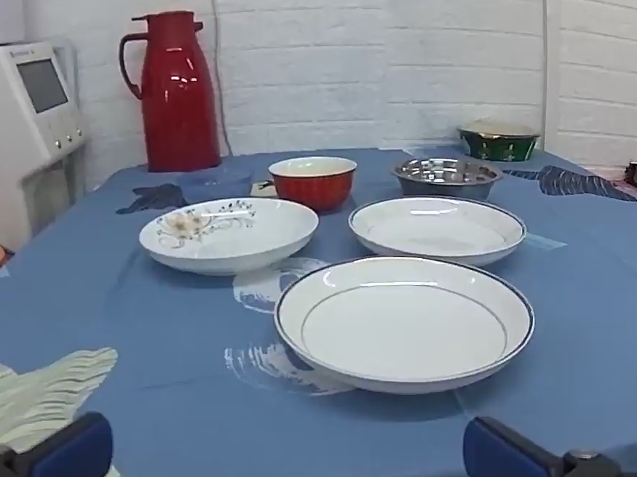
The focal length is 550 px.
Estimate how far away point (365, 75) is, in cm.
101.9
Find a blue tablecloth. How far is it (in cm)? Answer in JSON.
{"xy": [204, 422], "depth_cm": 31.7}
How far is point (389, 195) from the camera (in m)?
0.738
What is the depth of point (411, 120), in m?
1.060
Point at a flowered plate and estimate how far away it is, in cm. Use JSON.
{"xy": [230, 233], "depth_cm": 60.2}
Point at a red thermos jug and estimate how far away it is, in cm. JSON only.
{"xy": [175, 91], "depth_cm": 91.1}
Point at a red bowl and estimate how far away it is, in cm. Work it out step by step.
Pixel: (314, 181)
Edge pixels: (273, 185), (352, 185)
Size in the image = 352 - 273 = 79 px
Actual size ~ 9.6 cm
Distance = focal length * actual size / size in the image = 550 * 9.6 / 79 = 66.8 cm
